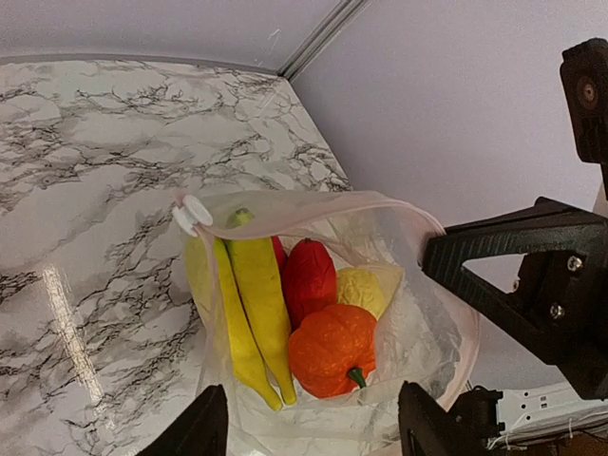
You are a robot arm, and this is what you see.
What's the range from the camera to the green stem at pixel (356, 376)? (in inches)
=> 9.1 inches.
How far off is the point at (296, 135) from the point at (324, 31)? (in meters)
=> My estimate is 0.262 meters.
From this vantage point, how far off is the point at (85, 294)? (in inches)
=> The camera is 10.0 inches from the point at (85, 294).
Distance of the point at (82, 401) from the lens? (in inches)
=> About 8.2 inches from the camera.
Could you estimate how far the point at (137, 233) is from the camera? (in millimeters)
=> The camera is 319 millimeters from the point at (137, 233).
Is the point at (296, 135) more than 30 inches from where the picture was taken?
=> no
